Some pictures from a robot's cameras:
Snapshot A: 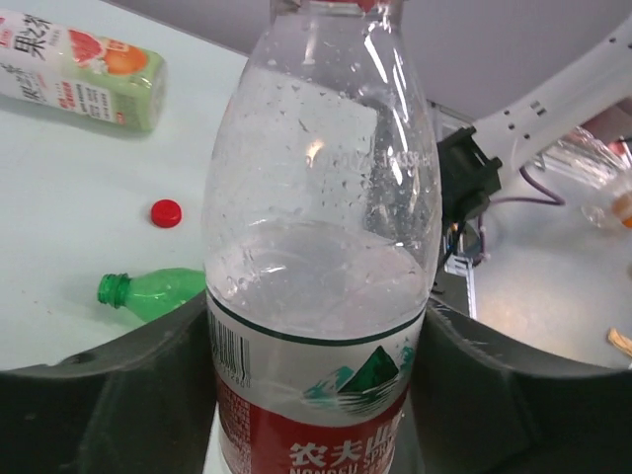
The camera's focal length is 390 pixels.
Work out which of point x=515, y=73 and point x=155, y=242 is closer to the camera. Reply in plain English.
Should be point x=155, y=242.
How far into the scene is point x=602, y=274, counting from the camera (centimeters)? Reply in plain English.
I'd estimate 60.6 cm.
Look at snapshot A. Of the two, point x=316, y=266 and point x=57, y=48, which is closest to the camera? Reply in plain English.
That would be point x=316, y=266.
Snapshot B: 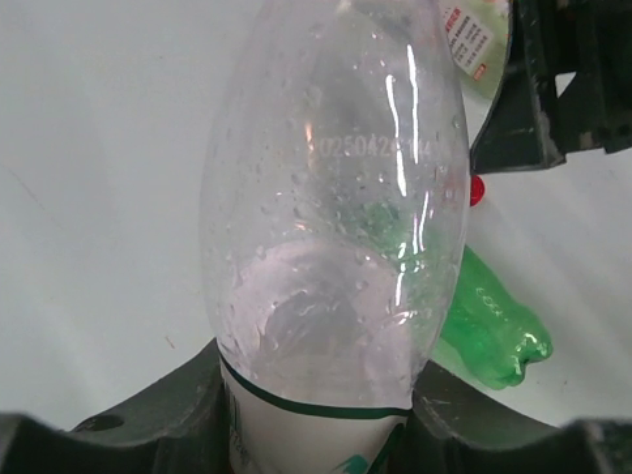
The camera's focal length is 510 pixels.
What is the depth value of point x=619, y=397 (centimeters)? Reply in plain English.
About 39.4 cm.
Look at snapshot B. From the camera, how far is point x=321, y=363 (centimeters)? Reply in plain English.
Point x=321, y=363 sits about 7.7 cm away.
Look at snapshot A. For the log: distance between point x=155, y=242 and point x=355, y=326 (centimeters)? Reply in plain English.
Approximately 36.8 cm.
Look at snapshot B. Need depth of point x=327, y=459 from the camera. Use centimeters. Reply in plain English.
Estimated at 8.0 cm.
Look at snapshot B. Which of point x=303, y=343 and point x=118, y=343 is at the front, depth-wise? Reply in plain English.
It's point x=303, y=343.
